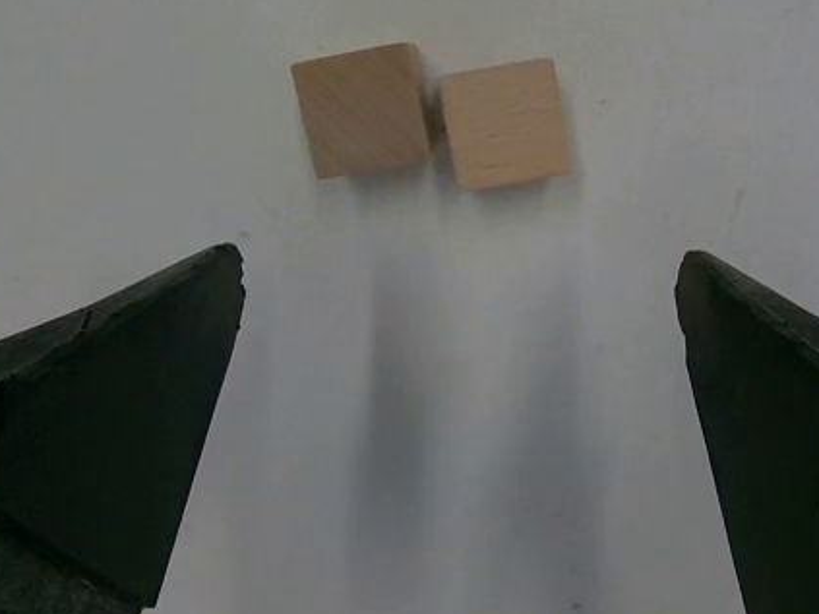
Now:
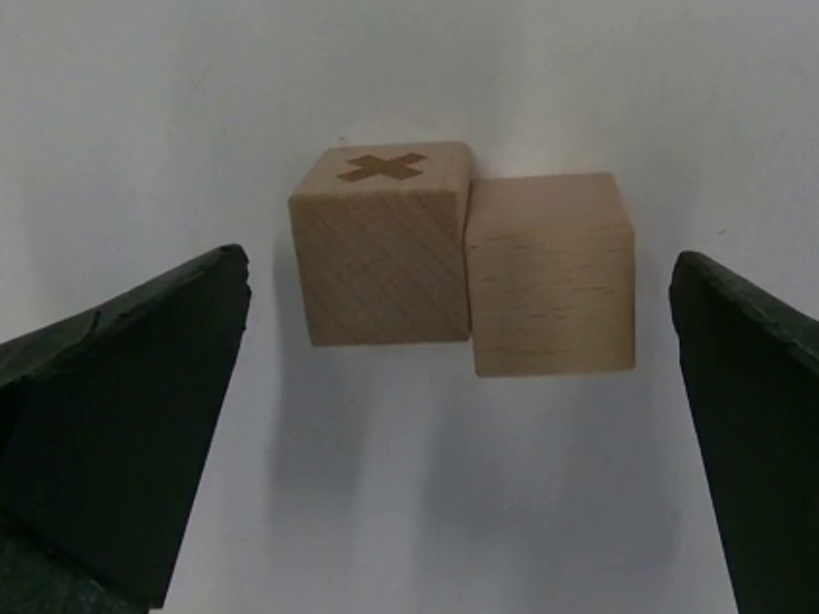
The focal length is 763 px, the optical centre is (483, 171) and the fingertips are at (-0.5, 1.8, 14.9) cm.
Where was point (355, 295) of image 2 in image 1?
[345, 132]
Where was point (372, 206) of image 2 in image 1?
[352, 64]
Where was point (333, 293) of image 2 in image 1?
[329, 132]
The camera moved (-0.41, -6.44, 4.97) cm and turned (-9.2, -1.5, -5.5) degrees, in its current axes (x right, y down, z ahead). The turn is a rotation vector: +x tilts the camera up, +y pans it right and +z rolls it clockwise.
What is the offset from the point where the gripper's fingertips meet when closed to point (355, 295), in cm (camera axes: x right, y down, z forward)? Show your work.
In image 1: (345, 132)
Lens distortion: small
Without the rotation = (345, 132) rotated by (9.2, 1.5, 5.5) degrees = (373, -5)
Disparity in y = -5 - 295 = -300 px
Pixels from centre = -5 - 171 = -176 px
Depth = (focal length * move down - pixels from centre * move ahead) / disparity = (763 * (-6.44) - (-176) * 4.97) / (-300) = (-4913.72 - (-874.72)) / (-300) = -4039 / (-300) = 13.5 cm
Right of the camera = (x - centre x) * depth / focal length = (355 - 483) * 13.5 / 763 = -2.3 cm
Down from the camera = (y - centre y) * depth / focal length = (295 - 171) * 13.5 / 763 = 2.2 cm
Offset = (right, down, depth) - fingertips = (-2.3, 2.2, 13.5) - (-0.5, 1.8, 14.9) = (-1.8, 0.4, -1.4) cm
Between the fingers? yes
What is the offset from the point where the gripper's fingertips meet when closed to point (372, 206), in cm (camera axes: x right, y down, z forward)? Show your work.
In image 1: (352, 64)
Lens distortion: small
Without the rotation = (352, 64) rotated by (9.2, 1.5, 5.5) degrees = (385, -76)
Disparity in y = -76 - 206 = -282 px
Pixels from centre = -76 - 171 = -247 px
Depth = (focal length * move down - pixels from centre * move ahead) / disparity = (763 * (-6.44) - (-247) * 4.97) / (-282) = (-4913.72 - (-1227.59)) / (-282) = -3686.13 / (-282) = 13.1 cm
Right of the camera = (x - centre x) * depth / focal length = (372 - 483) * 13.1 / 763 = -1.9 cm
Down from the camera = (y - centre y) * depth / focal length = (206 - 171) * 13.1 / 763 = 0.6 cm
Offset = (right, down, depth) - fingertips = (-1.9, 0.6, 13.1) - (-0.5, 1.8, 14.9) = (-1.4, -1.2, -1.8) cm
Between the fingers? no
